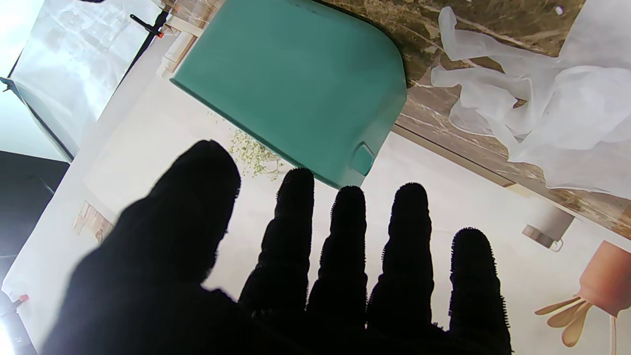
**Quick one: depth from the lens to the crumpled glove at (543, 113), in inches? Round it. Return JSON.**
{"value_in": 7}

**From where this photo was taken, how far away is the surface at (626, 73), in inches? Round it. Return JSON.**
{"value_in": 5}

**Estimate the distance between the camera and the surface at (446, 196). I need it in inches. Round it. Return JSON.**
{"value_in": 21}

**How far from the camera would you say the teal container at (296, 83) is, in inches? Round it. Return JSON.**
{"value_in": 10}

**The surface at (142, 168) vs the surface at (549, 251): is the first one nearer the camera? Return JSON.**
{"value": false}

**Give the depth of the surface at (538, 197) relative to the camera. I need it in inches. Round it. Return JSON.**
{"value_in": 19}

